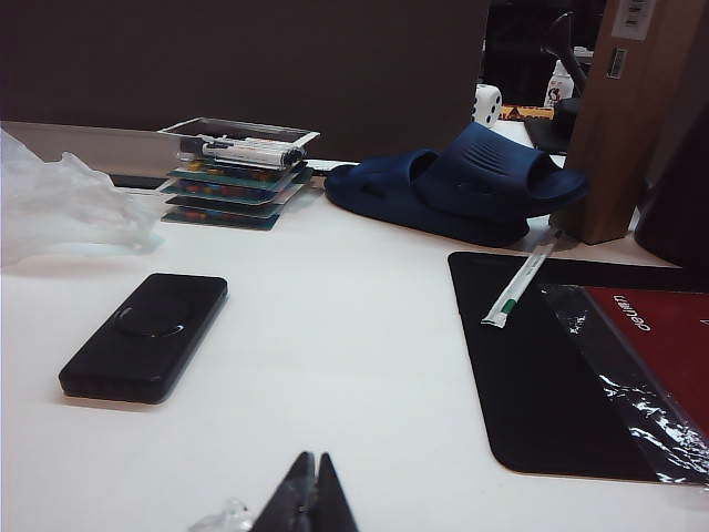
What distance is pixel (10,354) from the camera at, in mm?
Its depth is about 363 millimeters.
Quick one: the dark blue rubbery slipper near (460,182) nearer the lens than pixel (456,358)?
No
How much distance separates the camera from pixel (476,399), in mm?
Estimated at 346 millimeters.
How far away from the viewer does pixel (80,334) sit, in mm?
Around 388 millimeters.
Is pixel (553,313) in front of pixel (259,463), as seen from the camera?
No
the depth at pixel (503,177), in mm?
Pixel (503,177) sits about 538 millimeters away.
I'm wondering how far the dark blue rubbery slipper near (460,182) is from pixel (456,358). [mm]
The distance is about 239 millimeters.
